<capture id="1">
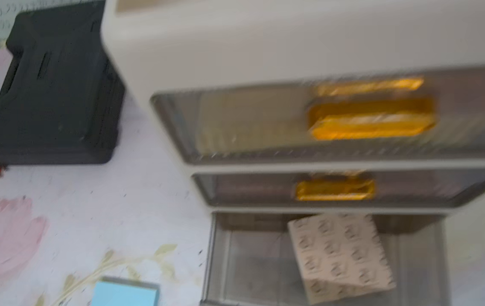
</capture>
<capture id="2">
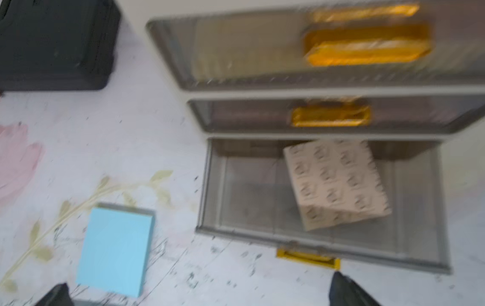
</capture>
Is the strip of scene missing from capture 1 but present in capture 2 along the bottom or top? bottom
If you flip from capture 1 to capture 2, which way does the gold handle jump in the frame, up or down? up
